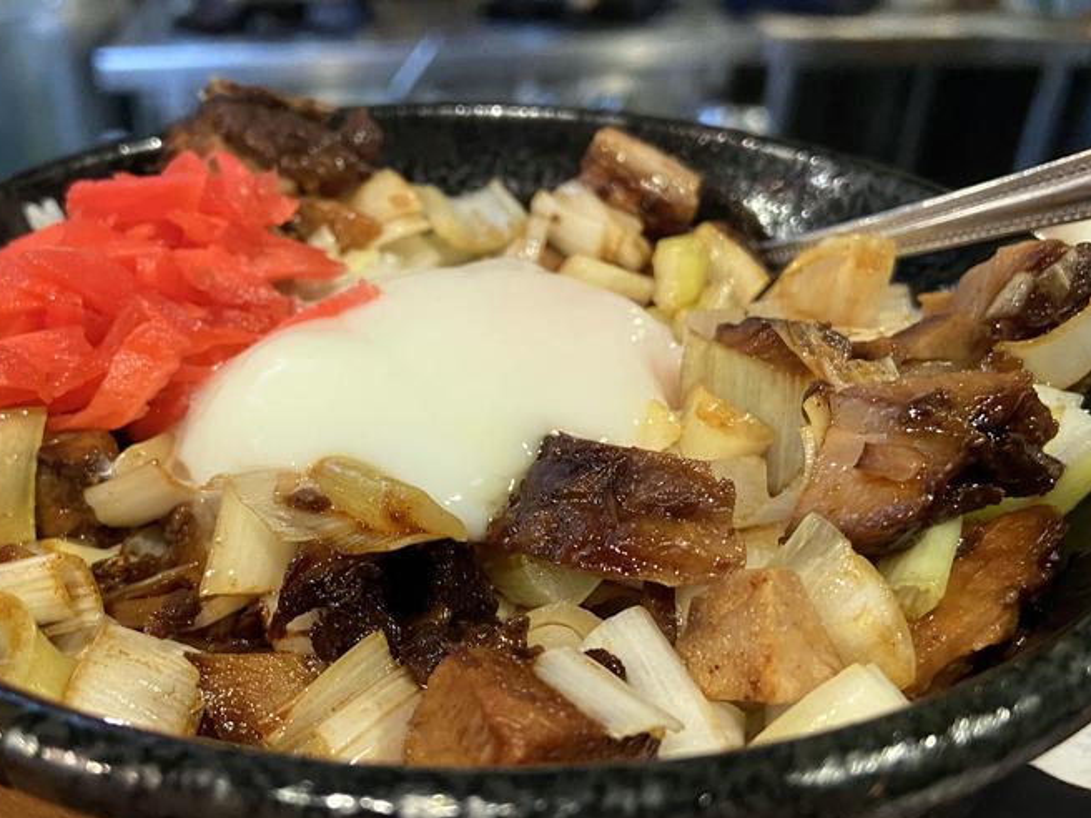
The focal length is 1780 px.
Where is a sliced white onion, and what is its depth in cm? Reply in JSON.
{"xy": [602, 695], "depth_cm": 16.4}
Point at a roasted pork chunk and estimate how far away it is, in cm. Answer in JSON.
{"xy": [621, 512], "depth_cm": 18.5}
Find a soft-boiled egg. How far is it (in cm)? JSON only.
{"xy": [441, 384], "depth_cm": 21.1}
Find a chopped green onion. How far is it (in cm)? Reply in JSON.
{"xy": [850, 599], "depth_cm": 17.7}
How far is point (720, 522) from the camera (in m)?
0.184
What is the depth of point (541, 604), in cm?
19.1
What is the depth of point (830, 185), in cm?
25.7
